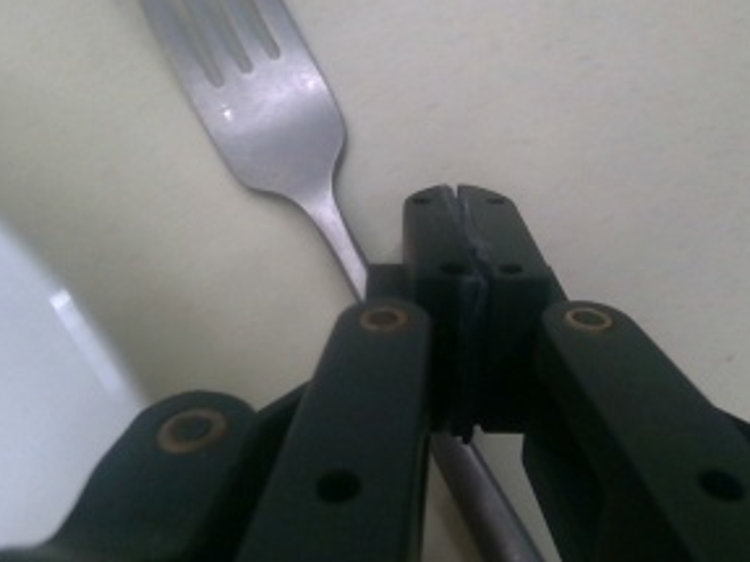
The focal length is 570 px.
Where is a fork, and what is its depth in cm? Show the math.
Pixel: (220, 22)
Edges: (220, 151), (331, 92)
Size in the image = √((331 − 220)² + (151 − 92)²) = 126 px
Physical size ≈ 2.3 cm
Distance from the camera = focal length × physical size ÷ size in the image = 570 × 2.3 ÷ 126 = 10.4 cm
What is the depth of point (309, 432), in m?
0.06
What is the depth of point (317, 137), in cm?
10.6
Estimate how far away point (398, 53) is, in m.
0.11
